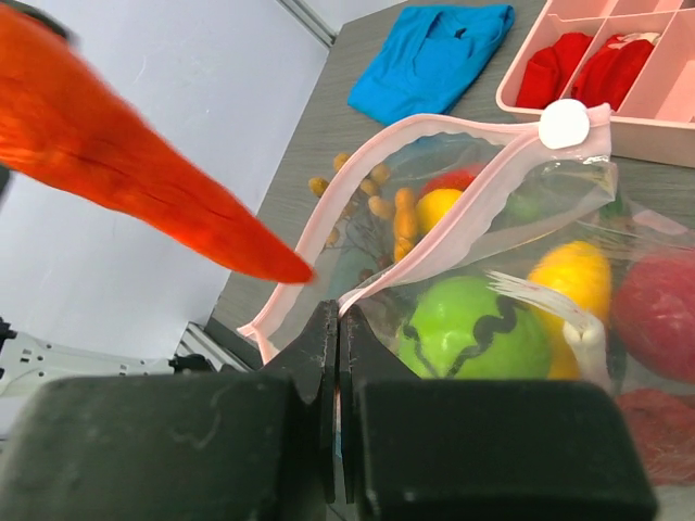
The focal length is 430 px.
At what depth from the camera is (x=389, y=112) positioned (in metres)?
0.67

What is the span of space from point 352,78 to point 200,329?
59.8 centimetres

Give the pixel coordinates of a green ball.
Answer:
(472, 327)

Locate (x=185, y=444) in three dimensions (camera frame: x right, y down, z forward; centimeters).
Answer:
(-1.2, 1.4, 3.2)

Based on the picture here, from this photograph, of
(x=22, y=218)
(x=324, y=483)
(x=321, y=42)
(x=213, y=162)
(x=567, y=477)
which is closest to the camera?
(x=567, y=477)

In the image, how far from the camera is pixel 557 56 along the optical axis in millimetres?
432

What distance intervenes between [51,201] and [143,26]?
355mm

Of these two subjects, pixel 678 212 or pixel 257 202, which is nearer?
pixel 678 212

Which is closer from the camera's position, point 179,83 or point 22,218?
point 22,218

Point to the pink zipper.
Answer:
(467, 220)

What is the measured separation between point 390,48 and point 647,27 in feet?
1.40

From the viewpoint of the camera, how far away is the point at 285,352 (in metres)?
0.10

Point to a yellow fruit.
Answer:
(576, 277)

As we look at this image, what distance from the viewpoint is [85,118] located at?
0.12 metres

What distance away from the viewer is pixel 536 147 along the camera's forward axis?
0.15m

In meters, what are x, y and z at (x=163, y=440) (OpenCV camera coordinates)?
(-0.014, 0.014, 0.032)

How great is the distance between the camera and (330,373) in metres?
0.08

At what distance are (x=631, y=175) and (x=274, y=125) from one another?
2.429 feet

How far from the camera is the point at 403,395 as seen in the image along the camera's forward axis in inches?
1.34

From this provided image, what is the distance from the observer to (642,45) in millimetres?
374
